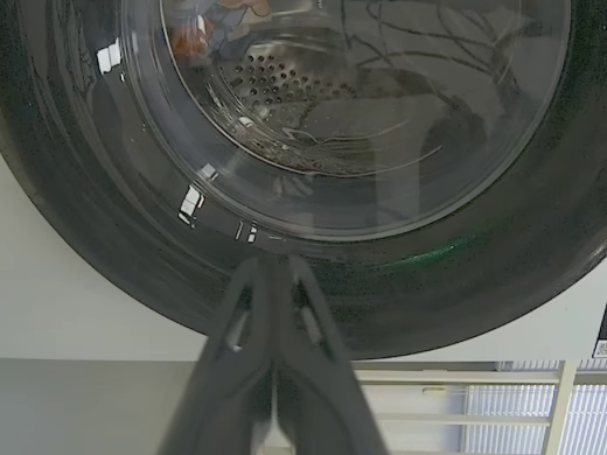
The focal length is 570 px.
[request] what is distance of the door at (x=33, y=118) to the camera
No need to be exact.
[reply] 35 cm
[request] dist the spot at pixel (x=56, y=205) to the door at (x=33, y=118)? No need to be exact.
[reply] 6 cm
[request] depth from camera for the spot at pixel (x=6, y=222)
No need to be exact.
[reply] 45 cm
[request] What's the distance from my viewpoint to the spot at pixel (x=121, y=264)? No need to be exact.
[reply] 40 cm
